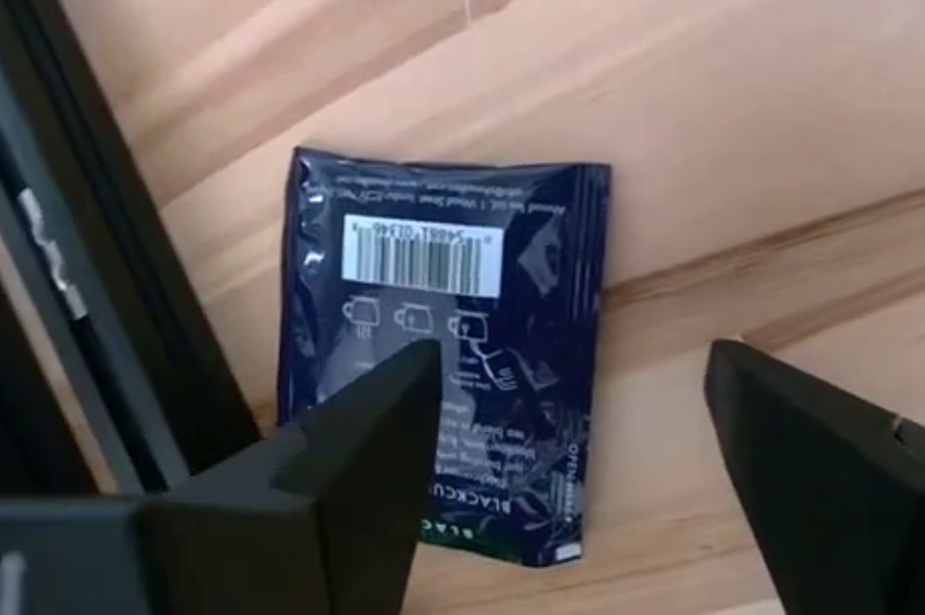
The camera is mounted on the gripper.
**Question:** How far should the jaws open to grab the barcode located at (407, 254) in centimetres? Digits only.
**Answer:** 1

